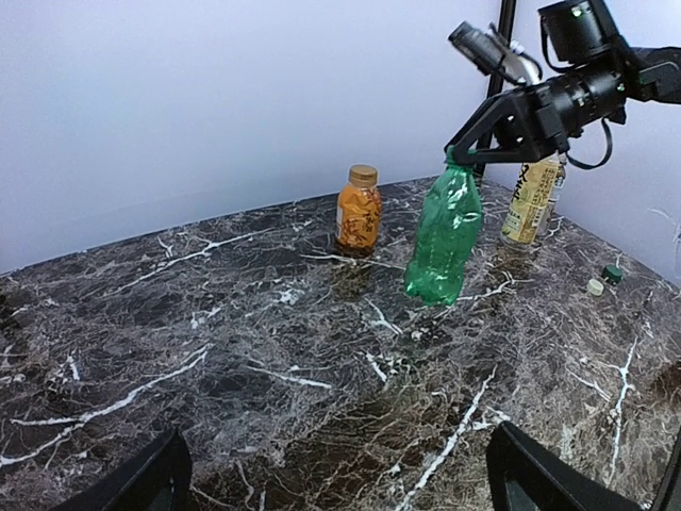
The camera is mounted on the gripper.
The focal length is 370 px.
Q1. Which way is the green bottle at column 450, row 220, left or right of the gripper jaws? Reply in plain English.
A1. To reach the green bottle at column 450, row 220, the hand has to go right.

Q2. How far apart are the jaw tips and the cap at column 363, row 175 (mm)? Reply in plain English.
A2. Right now, the cap at column 363, row 175 is 436 millimeters from the gripper tips.

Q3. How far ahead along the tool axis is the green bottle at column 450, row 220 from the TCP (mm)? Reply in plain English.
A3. The along-axis distance from the fingertips to the green bottle at column 450, row 220 works out to 257 millimeters.

